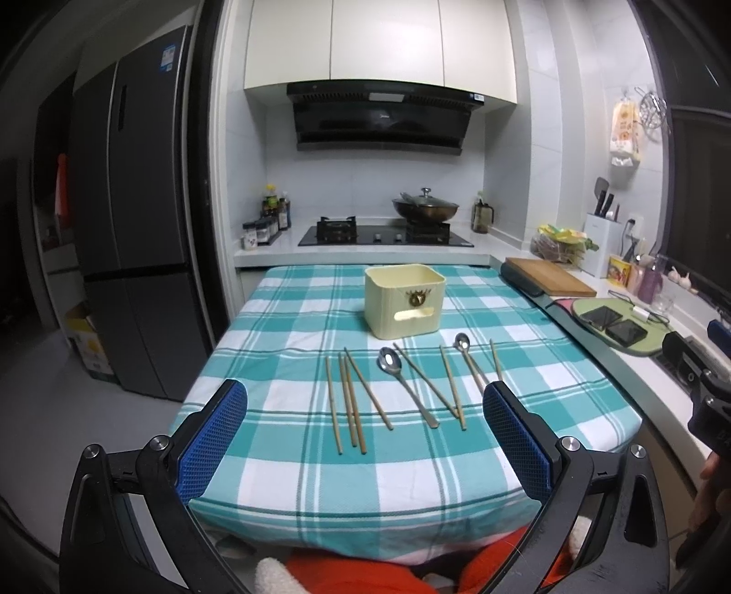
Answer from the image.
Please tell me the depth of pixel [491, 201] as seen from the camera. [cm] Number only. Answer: 140.1
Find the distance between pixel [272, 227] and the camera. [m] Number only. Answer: 1.212
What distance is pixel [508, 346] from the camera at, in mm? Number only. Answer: 575
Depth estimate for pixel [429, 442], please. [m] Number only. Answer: 0.360
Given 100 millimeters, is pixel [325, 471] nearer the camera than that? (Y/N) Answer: N
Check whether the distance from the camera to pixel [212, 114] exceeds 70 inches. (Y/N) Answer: N
